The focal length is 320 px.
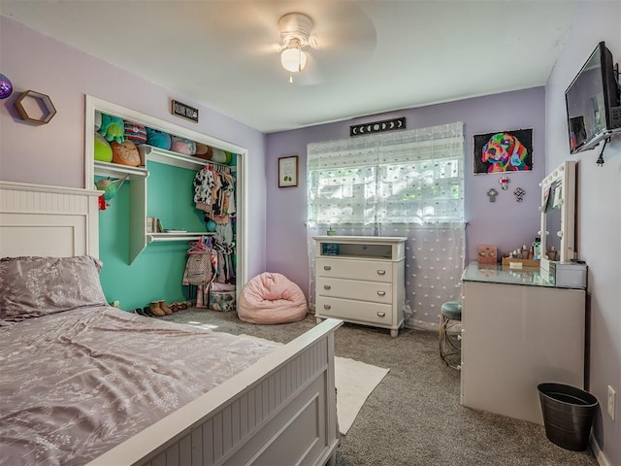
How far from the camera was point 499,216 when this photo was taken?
10.3ft

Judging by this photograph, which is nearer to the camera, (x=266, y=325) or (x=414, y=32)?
(x=414, y=32)

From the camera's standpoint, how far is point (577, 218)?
6.38 feet

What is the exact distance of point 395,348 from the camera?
9.76 ft

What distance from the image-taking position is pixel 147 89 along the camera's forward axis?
2.89 meters

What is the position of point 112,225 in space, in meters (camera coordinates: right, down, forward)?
(-2.21, -0.08, 3.60)

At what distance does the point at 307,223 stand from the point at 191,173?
181 cm

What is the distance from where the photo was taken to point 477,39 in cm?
227

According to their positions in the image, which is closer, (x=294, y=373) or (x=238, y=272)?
(x=294, y=373)

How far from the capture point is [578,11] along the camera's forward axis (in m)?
1.94

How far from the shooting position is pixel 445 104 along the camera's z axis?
3.40 m

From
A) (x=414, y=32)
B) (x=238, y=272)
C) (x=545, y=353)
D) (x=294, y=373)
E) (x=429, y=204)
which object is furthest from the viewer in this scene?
(x=238, y=272)

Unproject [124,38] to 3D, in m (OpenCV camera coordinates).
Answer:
(-1.30, -1.37, 2.27)

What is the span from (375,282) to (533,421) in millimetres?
1716

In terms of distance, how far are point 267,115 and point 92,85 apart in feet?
5.79

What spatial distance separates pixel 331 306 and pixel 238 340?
2246mm

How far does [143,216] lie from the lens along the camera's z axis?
3650 mm

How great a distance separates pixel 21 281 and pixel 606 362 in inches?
118

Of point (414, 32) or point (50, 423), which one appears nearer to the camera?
point (50, 423)

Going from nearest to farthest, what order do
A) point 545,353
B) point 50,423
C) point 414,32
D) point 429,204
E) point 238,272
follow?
point 50,423 → point 545,353 → point 414,32 → point 429,204 → point 238,272

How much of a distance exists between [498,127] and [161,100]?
3229mm

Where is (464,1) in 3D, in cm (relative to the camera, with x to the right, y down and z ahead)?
(90, -136, 190)

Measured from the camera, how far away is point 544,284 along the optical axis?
1831 mm
